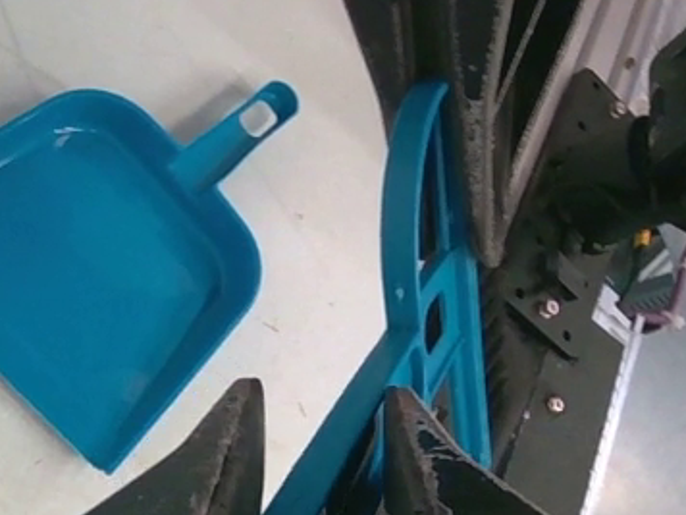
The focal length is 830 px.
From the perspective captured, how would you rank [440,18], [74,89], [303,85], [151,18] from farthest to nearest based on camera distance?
[303,85], [151,18], [74,89], [440,18]

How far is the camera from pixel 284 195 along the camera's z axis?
40.0cm

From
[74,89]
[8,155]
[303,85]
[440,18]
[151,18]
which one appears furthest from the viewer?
[303,85]

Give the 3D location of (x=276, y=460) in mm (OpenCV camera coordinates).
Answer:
(-29, 89, 357)

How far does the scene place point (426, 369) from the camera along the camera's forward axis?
0.18 m

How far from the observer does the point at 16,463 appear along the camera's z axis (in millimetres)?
297

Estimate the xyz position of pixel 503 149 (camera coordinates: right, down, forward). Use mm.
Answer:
(39, -26, 204)

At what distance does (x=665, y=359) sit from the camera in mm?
531

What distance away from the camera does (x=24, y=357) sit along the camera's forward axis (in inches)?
12.09

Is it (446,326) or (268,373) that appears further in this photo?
(268,373)

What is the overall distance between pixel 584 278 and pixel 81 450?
1.022ft

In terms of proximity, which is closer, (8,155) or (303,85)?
(8,155)

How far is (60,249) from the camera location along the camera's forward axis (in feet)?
1.08

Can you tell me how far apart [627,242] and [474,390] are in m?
0.35

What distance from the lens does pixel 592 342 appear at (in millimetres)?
489

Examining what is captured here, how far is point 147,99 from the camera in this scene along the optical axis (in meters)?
0.37

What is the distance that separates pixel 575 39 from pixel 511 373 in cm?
25.6

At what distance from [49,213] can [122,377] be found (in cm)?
7.2

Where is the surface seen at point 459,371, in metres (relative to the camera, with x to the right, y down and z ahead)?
(0.030, 0.029, 0.212)

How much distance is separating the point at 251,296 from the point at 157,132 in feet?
0.26

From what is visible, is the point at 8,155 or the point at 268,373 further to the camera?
the point at 268,373

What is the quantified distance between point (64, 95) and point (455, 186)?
195 mm

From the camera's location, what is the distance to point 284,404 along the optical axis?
367 millimetres
